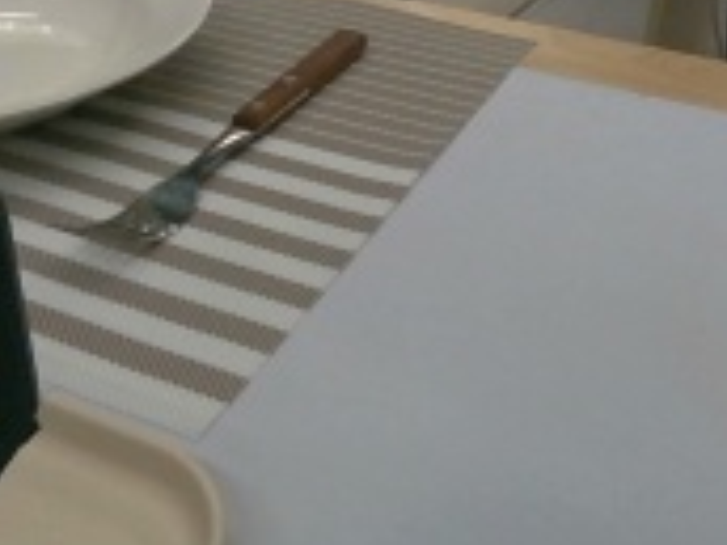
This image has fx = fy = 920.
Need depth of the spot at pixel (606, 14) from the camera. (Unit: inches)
The depth is 87.3in.
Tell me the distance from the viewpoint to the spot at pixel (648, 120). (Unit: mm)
393mm from the camera.
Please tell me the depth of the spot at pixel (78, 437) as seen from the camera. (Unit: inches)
I'd estimate 9.6in.
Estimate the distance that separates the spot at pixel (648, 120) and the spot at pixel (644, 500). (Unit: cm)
Around 21.0cm, point to point.
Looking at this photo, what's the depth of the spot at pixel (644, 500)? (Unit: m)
That's 0.233m.
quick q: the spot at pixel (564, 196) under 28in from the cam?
Yes
